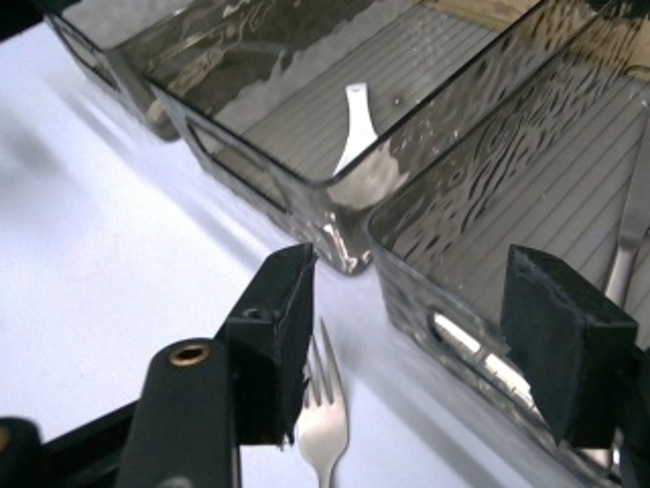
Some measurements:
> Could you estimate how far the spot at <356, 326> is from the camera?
Roughly 8.8 in from the viewpoint.
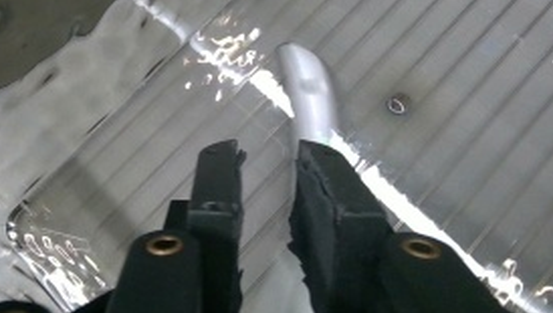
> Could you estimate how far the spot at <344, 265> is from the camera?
Roughly 2.9 in from the viewpoint.
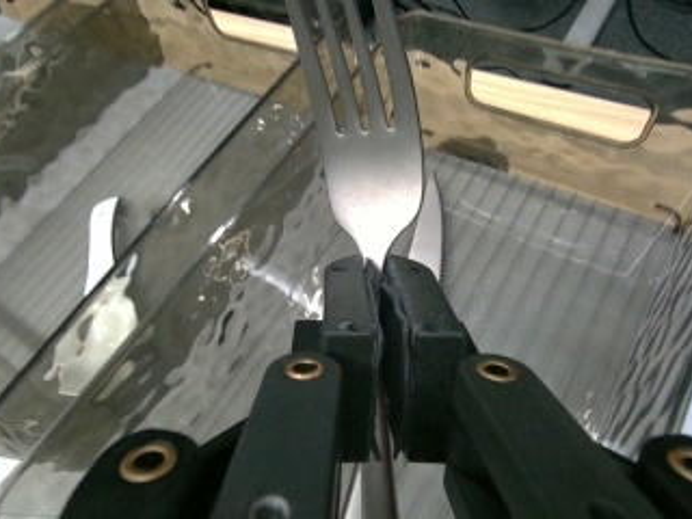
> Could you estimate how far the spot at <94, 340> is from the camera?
Roughly 6.9 in from the viewpoint.
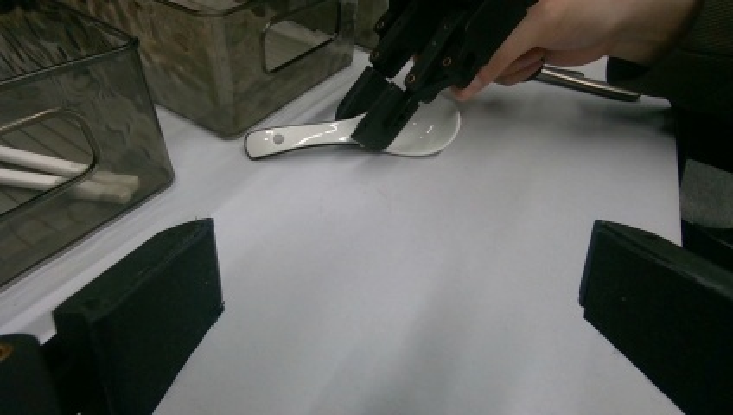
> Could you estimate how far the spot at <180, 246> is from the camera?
Roughly 2.7 in from the viewpoint.
